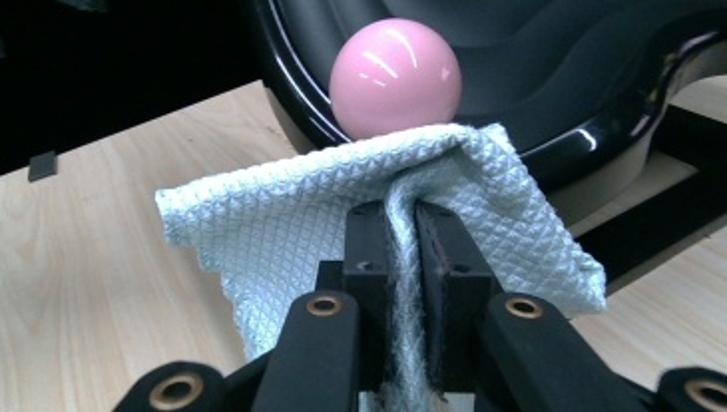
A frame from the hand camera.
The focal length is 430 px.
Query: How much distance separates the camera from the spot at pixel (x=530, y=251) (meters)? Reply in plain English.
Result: The spot at pixel (x=530, y=251) has a depth from the camera of 0.105 m.
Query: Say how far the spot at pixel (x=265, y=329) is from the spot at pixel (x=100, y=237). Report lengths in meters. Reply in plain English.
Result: The vector from the spot at pixel (x=265, y=329) to the spot at pixel (x=100, y=237) has a length of 0.233 m.
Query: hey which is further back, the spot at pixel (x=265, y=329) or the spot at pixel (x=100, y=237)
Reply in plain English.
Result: Checking the spot at pixel (x=265, y=329) against the spot at pixel (x=100, y=237), the farther from the camera turns out to be the spot at pixel (x=100, y=237).
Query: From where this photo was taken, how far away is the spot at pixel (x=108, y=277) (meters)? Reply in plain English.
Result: The spot at pixel (x=108, y=277) appears at a camera distance of 0.254 m.
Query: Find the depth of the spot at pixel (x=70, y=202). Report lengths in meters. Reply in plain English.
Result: In this image, the depth of the spot at pixel (x=70, y=202) is roughly 0.323 m.
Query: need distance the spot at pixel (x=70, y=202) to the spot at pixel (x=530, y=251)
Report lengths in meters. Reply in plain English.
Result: Measured in 3D, the distance from the spot at pixel (x=70, y=202) to the spot at pixel (x=530, y=251) is 0.342 m.
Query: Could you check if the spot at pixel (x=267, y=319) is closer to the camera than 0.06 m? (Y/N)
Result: N.
